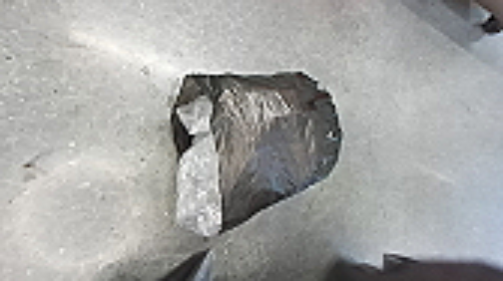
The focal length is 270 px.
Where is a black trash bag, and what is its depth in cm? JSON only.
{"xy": [258, 133], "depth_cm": 46.0}
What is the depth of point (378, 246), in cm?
87.0
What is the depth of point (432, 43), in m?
1.144
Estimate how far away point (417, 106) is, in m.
1.048
